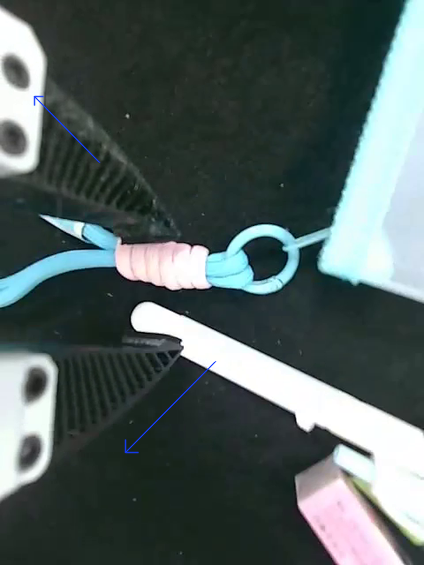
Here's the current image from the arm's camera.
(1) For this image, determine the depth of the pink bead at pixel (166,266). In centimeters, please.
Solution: Around 12.6 centimeters
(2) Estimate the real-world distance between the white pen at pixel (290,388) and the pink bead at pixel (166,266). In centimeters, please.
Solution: Around 5.5 centimeters
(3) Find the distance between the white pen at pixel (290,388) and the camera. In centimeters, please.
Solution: Around 12.6 centimeters
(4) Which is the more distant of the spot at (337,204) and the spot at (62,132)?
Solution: The spot at (337,204)
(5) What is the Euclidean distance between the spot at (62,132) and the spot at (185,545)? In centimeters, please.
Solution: Around 14.6 centimeters
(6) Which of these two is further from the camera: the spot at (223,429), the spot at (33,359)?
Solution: The spot at (223,429)
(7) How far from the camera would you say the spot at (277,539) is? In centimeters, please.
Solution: Around 14.0 centimeters
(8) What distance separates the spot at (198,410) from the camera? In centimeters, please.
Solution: Around 14.5 centimeters
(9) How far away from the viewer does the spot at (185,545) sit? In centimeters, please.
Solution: Around 14.9 centimeters
